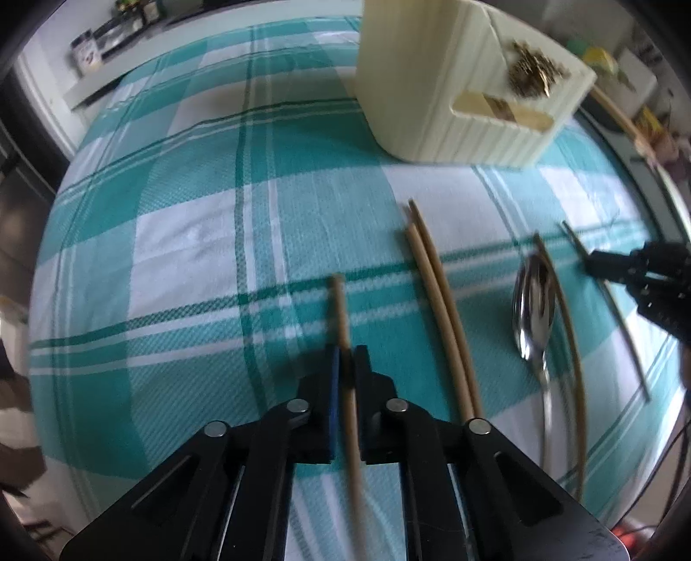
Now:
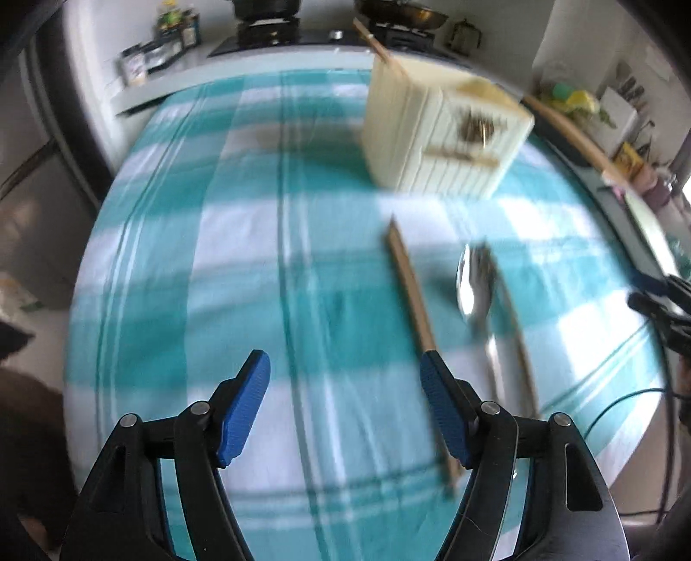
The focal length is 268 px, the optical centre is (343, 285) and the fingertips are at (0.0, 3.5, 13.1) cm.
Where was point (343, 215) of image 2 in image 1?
[335, 204]
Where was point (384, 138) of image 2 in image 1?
[389, 80]
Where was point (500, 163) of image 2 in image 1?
[554, 123]
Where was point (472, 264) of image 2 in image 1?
[534, 278]
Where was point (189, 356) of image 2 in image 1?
[144, 439]
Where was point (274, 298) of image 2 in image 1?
[236, 349]
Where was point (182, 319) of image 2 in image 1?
[126, 388]
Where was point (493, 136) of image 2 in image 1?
[552, 84]
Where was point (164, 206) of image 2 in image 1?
[98, 220]
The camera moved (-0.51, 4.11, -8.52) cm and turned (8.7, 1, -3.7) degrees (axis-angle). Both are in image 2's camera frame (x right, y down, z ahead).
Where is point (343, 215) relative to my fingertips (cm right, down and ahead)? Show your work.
Same point in image 1: (335, 204)
Lens distortion: small
Without the rotation = (335, 204) rotated by (-8.7, -1, 3.7) degrees = (334, 246)
Shift in y = 246 - 215 = 31 px
Pixels from centre = 246 - 285 = -39 px
Depth = (focal length * move down - pixels from centre * move ahead) / shift = (268 * 4.11 - (-39) * (-8.52)) / 31 = (1101.48 - 332.28) / 31 = 769.2 / 31 = 24.8 cm
Right of the camera ≈ 0.0 cm
Down from the camera ≈ -6.7 cm
Offset = (right, down, depth) - fingertips = (0.0, -6.7, 24.8) - (0.0, 3.5, 13.1) = (0.0, -10.2, 11.7) cm
Between the fingers? no
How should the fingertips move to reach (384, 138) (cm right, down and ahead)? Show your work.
Same point in image 1: (389, 80)
Lens distortion: too large to triangulate
Estimated depth ≈ 23.1 cm
Right of the camera ≈ 4.0 cm
Down from the camera ≈ -14.4 cm
Offset = (right, down, depth) - fingertips = (4.0, -14.4, 23.1) - (0.0, 3.5, 13.1) = (4.0, -17.9, 10.0) cm
Between the fingers? no
